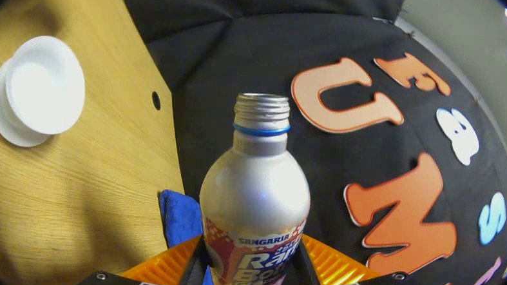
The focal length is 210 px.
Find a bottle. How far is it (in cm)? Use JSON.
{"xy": [253, 201], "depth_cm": 8.6}
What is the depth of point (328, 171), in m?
0.415
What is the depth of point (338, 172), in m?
0.409
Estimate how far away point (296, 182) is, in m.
0.096
